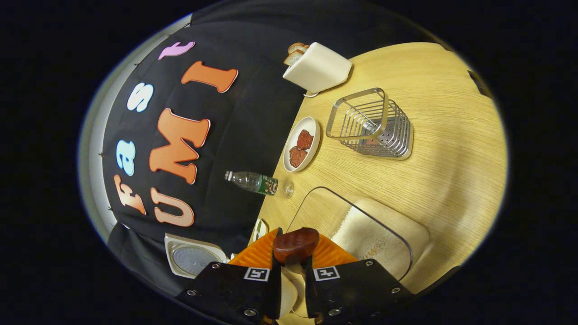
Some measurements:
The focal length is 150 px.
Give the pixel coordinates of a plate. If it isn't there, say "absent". x=301, y=144
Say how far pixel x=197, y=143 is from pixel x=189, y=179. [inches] 8.8 inches
